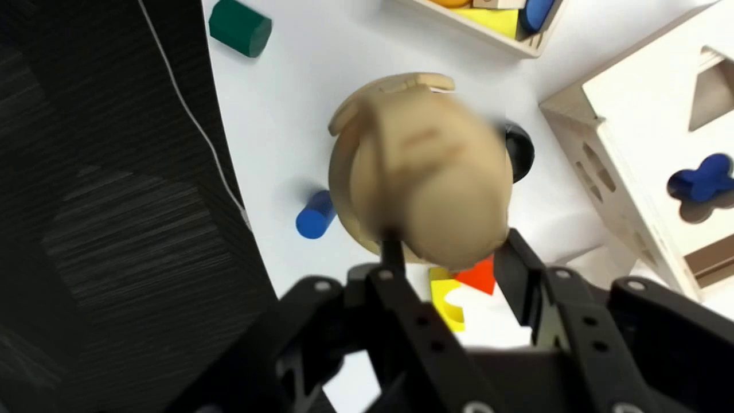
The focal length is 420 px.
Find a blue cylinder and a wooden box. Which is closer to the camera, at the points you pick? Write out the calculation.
Blue cylinder: at (317, 215), depth ≈ 38.0 cm
Wooden box: at (640, 119), depth ≈ 25.7 cm
Compare the depths: 25.7 < 38.0
Answer: wooden box
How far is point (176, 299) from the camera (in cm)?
148.1
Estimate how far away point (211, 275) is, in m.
1.43
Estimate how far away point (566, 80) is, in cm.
37.9
